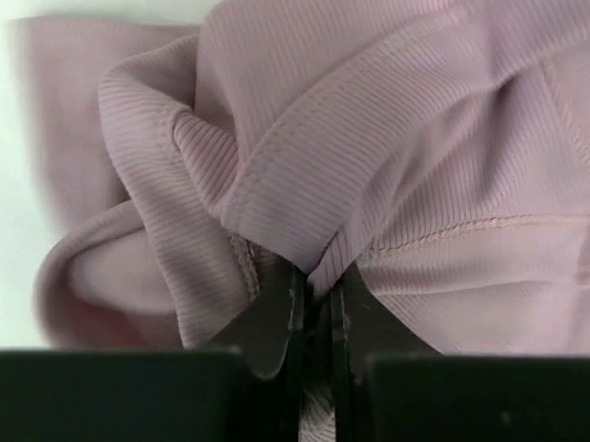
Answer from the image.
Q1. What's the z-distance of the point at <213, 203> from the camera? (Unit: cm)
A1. 13.2 centimetres

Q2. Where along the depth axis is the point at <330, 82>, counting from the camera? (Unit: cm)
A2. 12.7 centimetres

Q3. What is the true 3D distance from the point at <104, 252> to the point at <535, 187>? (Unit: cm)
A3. 14.3 centimetres

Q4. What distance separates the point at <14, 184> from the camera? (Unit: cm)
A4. 20.0 centimetres

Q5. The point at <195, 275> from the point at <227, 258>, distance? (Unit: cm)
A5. 1.2 centimetres

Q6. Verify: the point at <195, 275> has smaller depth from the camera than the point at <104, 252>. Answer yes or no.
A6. yes

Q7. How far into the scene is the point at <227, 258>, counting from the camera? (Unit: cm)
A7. 14.2 centimetres

